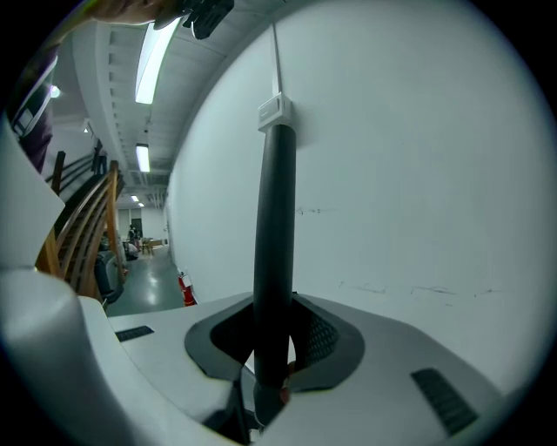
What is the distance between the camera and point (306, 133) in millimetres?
264

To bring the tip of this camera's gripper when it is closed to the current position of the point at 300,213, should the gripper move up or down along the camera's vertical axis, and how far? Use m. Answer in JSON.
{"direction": "up", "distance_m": 0.080}

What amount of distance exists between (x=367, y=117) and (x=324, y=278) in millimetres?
338

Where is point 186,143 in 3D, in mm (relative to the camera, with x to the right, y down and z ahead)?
(-1066, -962, 1198)

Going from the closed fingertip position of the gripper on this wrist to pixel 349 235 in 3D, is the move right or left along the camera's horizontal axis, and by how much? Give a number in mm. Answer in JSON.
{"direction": "right", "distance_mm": 140}

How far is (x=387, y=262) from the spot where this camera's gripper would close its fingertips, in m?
0.209

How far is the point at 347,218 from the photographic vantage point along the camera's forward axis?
22.7 centimetres

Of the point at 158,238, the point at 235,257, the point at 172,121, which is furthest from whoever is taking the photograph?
the point at 158,238

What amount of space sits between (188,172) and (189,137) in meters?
0.506

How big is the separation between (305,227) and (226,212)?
36.8 cm

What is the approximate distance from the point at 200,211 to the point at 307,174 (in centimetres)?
76.9

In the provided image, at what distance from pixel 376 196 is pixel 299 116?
262 mm

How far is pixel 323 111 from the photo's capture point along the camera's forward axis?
0.754ft

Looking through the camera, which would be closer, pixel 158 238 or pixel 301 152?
pixel 301 152

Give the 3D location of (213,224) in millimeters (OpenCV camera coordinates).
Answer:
(-331, -7, 635)

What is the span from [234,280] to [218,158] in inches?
22.88

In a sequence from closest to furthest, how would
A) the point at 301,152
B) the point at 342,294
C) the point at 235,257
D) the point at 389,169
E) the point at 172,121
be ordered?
the point at 389,169 → the point at 342,294 → the point at 301,152 → the point at 235,257 → the point at 172,121

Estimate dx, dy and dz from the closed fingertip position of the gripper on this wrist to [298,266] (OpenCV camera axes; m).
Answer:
(0.055, 0.045, 0.202)

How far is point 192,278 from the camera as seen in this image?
3.863 feet

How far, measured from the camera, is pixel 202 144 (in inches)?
30.03

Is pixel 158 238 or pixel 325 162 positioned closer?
pixel 325 162

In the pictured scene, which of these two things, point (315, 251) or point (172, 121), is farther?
point (172, 121)

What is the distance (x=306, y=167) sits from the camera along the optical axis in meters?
0.274

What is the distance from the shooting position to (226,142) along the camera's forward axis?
1.687ft

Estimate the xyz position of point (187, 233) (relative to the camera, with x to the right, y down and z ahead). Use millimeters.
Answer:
(-878, 71, 1126)

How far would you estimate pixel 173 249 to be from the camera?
2303 millimetres

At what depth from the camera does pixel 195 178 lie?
33.84 inches
